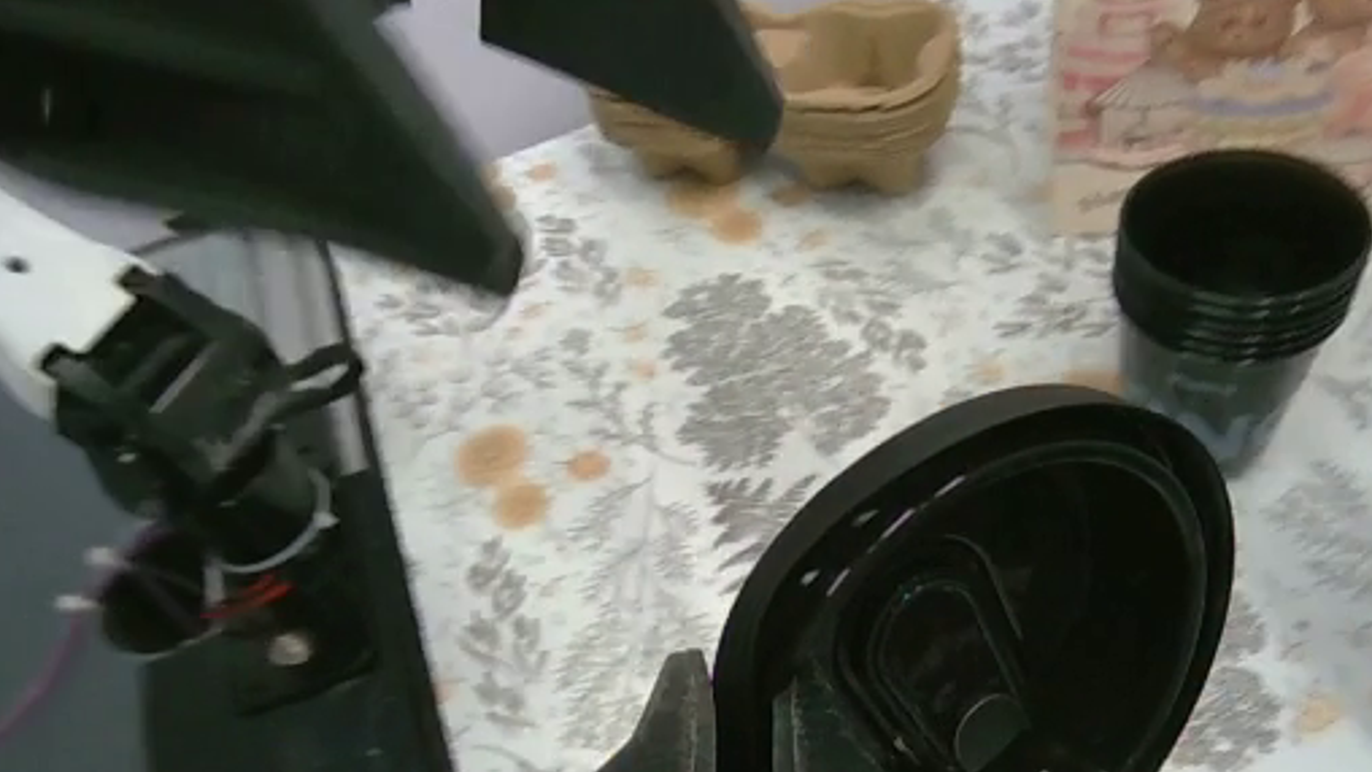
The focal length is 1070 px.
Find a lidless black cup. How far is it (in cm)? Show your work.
Pixel: (1243, 246)
Edges: (1119, 223), (1319, 346)
Size in the image = sqrt((1319 - 1119)^2 + (346 - 223)^2) = 235 px
Real size: about 8.5 cm
Depth = focal length * real size / size in the image = 1070 * 8.5 / 235 = 38.7 cm
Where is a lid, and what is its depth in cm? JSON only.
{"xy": [1006, 587], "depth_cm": 16.6}
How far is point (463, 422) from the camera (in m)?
0.569
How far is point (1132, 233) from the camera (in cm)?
40.9
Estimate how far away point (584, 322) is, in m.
0.599
